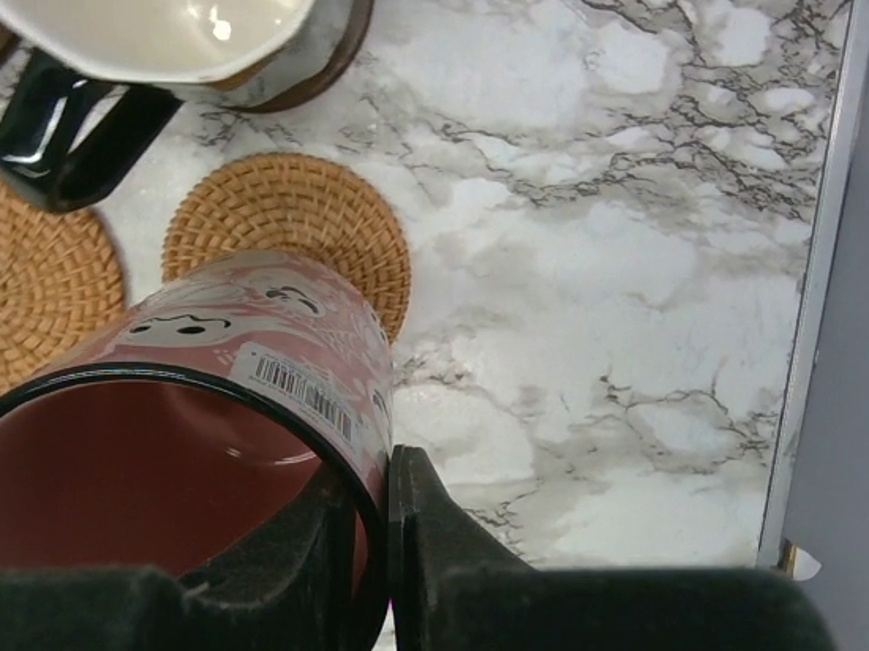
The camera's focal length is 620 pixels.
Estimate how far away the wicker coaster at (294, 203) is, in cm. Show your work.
Real size: about 9.2 cm
Edge pixels: (181, 203), (407, 263)
Size in the image = sqrt((407 - 181)^2 + (263 - 203)^2) = 234 px
Distance from the camera = focal length * real size / size in the image = 620 * 9.2 / 234 = 24.4 cm
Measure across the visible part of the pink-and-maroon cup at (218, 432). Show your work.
Real size: about 6.8 cm
Edge pixels: (13, 389), (386, 467)
Size in the image = sqrt((386 - 13)^2 + (467 - 389)^2) = 381 px
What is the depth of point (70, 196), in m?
0.158
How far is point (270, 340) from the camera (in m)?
0.126
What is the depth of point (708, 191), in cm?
25.8
